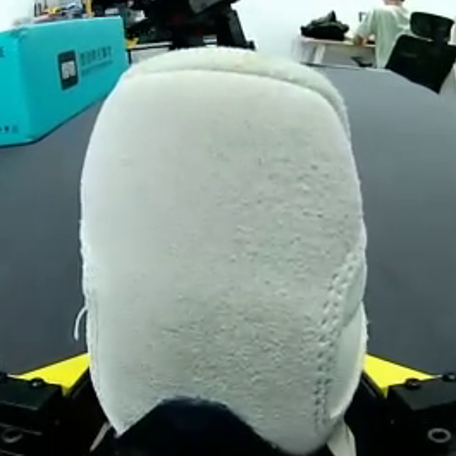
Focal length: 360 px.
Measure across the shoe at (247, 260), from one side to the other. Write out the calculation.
Actual size ≈ 5.9 cm
Opposite edges: (83, 263), (366, 259)
Size in pixels = √((366 − 83)² + (263 − 259)²) = 283 px
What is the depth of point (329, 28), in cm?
237.6
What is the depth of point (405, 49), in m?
1.737
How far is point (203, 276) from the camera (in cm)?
6.7
